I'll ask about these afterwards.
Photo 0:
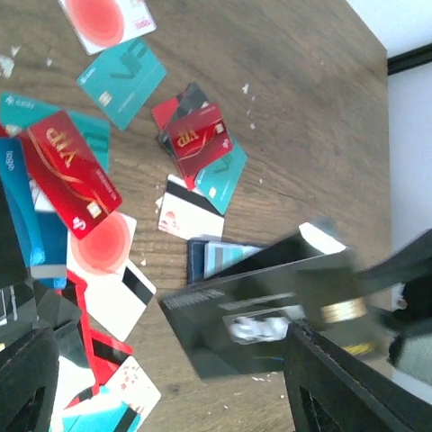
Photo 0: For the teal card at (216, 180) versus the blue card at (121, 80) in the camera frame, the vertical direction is down.
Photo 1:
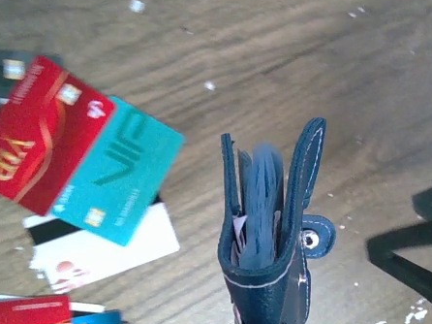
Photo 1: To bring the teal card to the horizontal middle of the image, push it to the right.
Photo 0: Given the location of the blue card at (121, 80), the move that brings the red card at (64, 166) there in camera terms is 1.4 inches to the right, 3.2 inches up and 1.7 inches forward.
